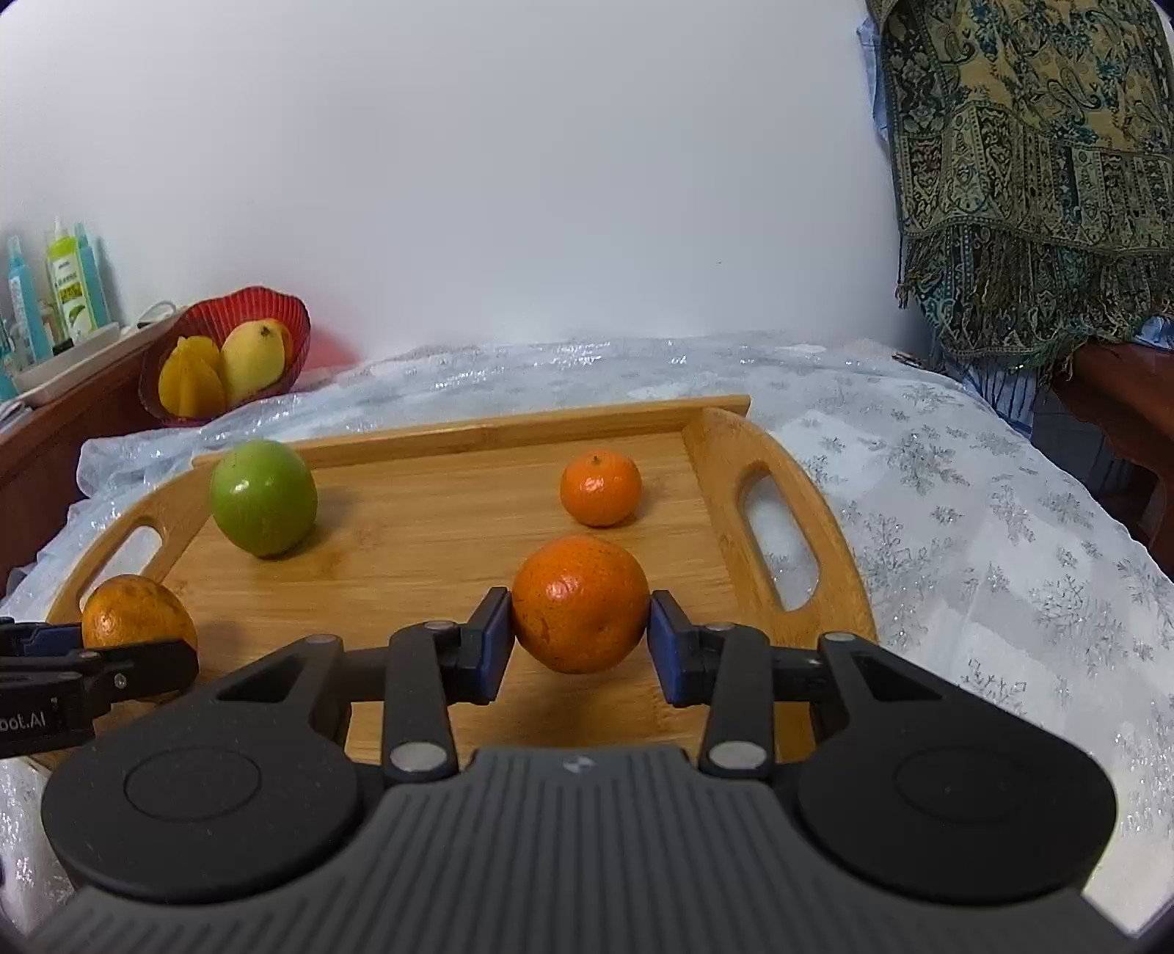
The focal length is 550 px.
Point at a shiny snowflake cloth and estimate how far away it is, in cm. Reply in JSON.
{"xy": [954, 514], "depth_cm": 24.2}
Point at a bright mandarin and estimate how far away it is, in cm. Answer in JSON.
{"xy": [579, 601], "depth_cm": 12.5}
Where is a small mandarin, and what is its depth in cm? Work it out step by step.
Position in the image: (600, 487)
Endpoints: (559, 490), (642, 490)
Span in the image = 642 - 559 = 83 px
Real span ≈ 3.7 cm
Depth = focal length * real span / span in the image = 550 * 3.7 / 83 = 24.5 cm
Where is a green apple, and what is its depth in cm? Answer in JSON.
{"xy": [263, 497], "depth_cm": 22.9}
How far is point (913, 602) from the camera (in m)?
0.195
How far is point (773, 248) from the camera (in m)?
0.579
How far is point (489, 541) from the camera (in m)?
0.248
